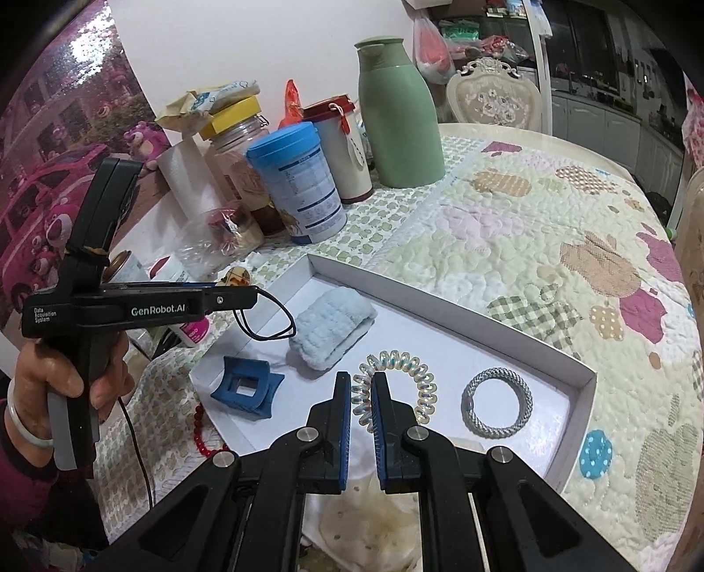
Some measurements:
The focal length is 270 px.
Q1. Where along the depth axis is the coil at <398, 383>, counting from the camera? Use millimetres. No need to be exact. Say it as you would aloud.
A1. two hundred twenty-eight millimetres

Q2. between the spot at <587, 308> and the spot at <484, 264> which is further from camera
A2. the spot at <484, 264>

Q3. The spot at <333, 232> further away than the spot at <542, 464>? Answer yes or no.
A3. yes

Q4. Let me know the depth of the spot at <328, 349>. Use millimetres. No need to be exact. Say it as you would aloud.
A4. two hundred forty-one millimetres

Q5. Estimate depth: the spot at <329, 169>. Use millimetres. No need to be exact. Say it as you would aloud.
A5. three hundred ninety-three millimetres

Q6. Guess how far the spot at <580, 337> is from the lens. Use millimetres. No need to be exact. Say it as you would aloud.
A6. one hundred ninety-six millimetres

